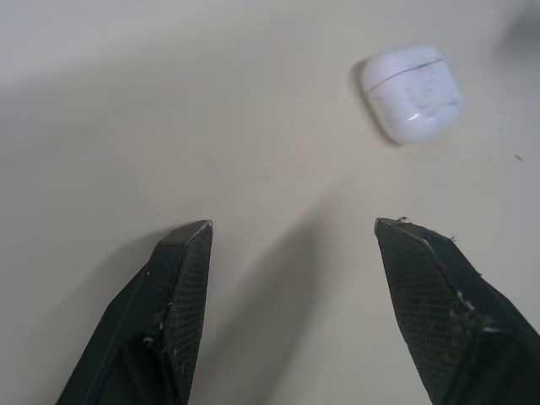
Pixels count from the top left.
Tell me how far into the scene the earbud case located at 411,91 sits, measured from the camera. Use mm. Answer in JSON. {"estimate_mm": 148}
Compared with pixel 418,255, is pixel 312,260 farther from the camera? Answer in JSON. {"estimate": true}
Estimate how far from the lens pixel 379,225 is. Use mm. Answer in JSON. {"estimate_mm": 102}
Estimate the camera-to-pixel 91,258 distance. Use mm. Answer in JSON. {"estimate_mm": 87}
